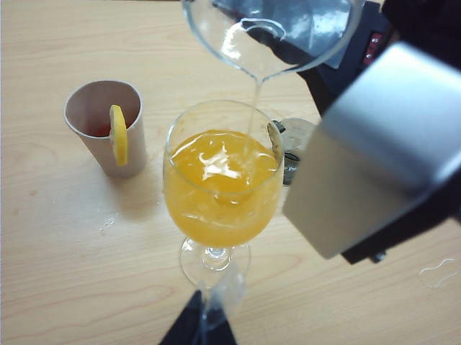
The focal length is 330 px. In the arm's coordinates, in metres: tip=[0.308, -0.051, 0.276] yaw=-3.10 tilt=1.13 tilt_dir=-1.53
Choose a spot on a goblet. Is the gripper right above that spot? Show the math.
Goblet: at (222, 180)
Going straight down, the gripper lands: below the image
Error right in the image ~ 0.000 m
Error up in the image ~ 0.082 m
Image right, in the arm's axes = (cos(yaw), sin(yaw)) = (cos(-3.10), sin(-3.10)) = (-0.999, -0.042)
Image up, in the arm's axes = (-sin(yaw), cos(yaw)) = (0.042, -0.999)
Move = error right * image right + error up * image up = 0.000 * (-0.999, -0.042) + 0.082 * (0.042, -0.999) = (0.003, -0.082) m
Target = tip + move = (0.308, -0.051) + (0.003, -0.082) = (0.311, -0.133) m
Length of the move = sqrt(0.003**2 + (-0.082)**2) = 0.082 m
Lined up (within 0.02 m)? 0.082 >= 0.02, so no
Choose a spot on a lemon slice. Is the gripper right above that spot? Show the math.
Lemon slice: at (119, 132)
Going straight down, the gripper lands: below the image
Error right in the image ~ -0.088 m
Error up in the image ~ 0.160 m
Image right, in the arm's axes = (cos(yaw), sin(yaw)) = (cos(-3.10), sin(-3.10)) = (-0.999, -0.042)
Image up, in the arm's axes = (-sin(yaw), cos(yaw)) = (0.042, -0.999)
Move = error right * image right + error up * image up = -0.088 * (-0.999, -0.042) + 0.160 * (0.042, -0.999) = (0.095, -0.156) m
Target = tip + move = (0.308, -0.051) + (0.095, -0.156) = (0.403, -0.207) m
Length of the move = sqrt(0.095**2 + (-0.156)**2) = 0.183 m
Lined up (within 0.02 m)? 0.183 >= 0.02, so no
